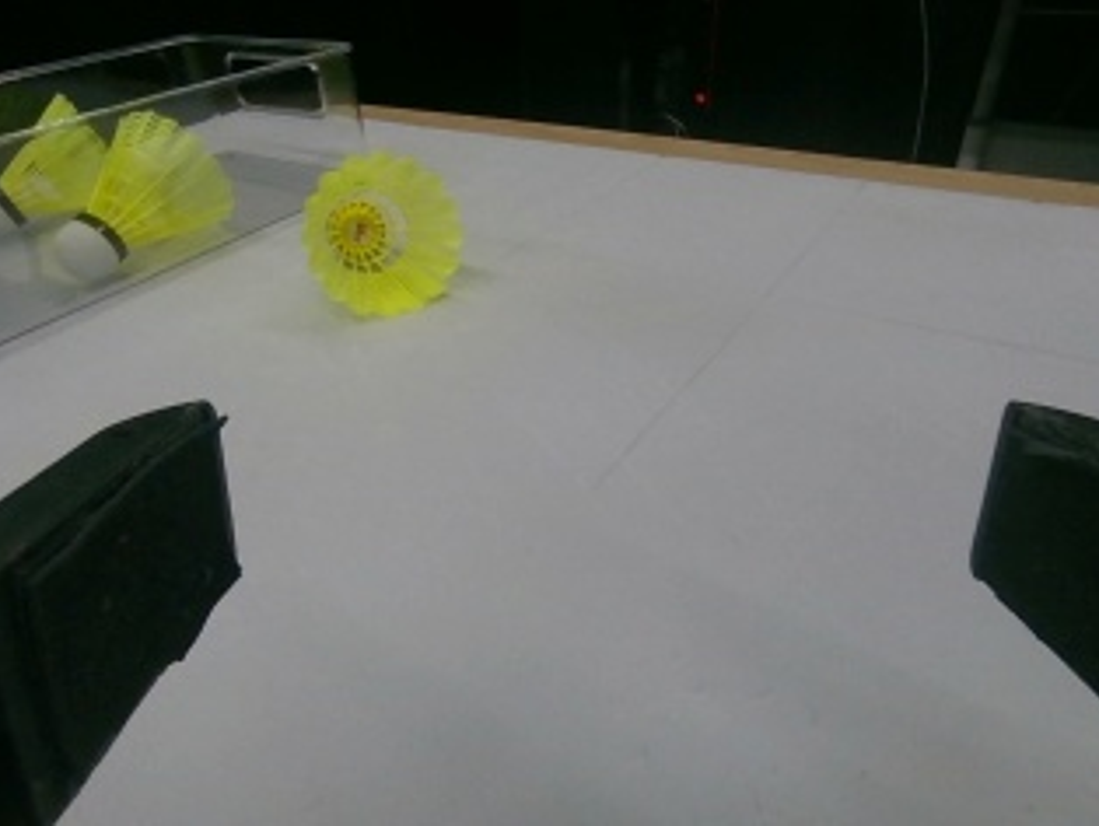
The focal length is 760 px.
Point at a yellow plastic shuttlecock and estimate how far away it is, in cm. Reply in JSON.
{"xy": [383, 218], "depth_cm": 31.4}
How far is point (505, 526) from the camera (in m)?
0.208
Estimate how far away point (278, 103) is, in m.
0.377
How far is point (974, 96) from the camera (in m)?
1.397
